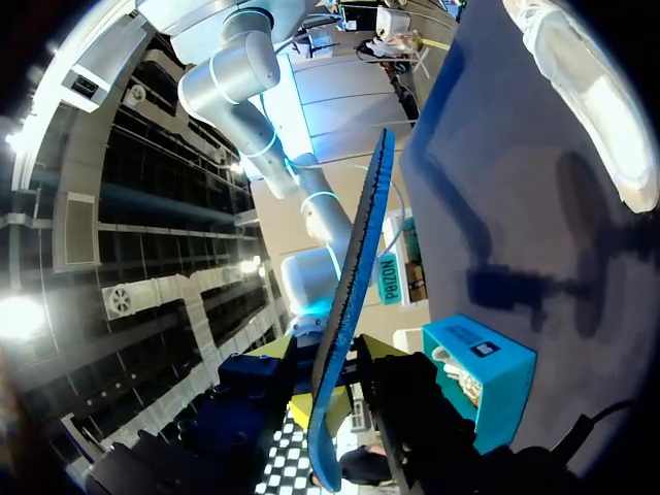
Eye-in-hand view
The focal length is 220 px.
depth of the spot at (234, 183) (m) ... 6.670
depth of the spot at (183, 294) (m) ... 4.335
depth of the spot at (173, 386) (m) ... 3.243
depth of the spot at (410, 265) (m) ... 1.749
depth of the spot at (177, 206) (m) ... 4.177
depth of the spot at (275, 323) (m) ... 7.274
